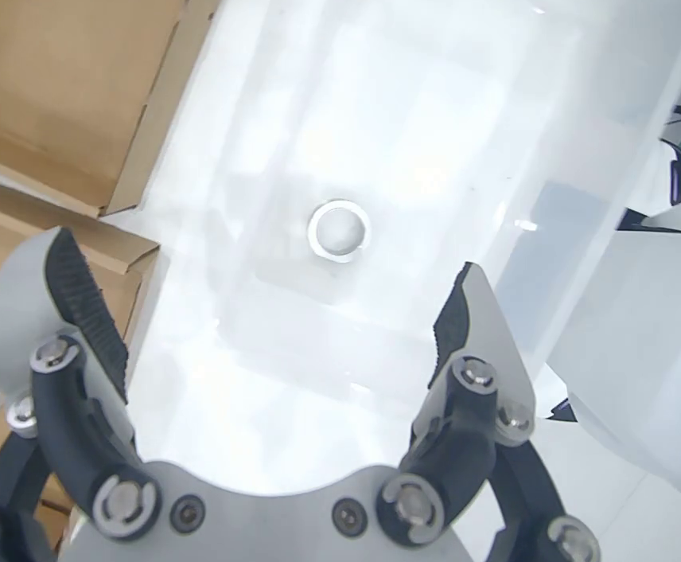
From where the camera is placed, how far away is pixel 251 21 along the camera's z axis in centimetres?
25.5

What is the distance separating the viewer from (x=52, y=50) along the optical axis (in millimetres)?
234

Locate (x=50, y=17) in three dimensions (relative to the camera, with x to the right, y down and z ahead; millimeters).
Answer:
(-214, -198, 227)

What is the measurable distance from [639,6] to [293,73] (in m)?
0.23

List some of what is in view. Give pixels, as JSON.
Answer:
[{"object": "metal ring", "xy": [340, 229]}]

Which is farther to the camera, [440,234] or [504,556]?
[440,234]

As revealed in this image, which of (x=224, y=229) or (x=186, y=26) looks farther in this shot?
(x=224, y=229)

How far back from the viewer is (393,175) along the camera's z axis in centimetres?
30.3

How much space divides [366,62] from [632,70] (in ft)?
0.56

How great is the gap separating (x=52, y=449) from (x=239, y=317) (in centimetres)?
25.9

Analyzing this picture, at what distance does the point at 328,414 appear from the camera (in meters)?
0.36

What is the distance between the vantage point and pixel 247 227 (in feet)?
0.98

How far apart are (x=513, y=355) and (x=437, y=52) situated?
10.37 inches

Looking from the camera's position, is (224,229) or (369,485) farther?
(224,229)

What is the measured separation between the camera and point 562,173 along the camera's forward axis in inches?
12.06

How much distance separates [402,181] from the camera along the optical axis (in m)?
0.30

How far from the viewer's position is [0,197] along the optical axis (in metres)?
0.23

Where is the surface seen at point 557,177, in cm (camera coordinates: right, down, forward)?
(16.8, -8.1, 31.9)
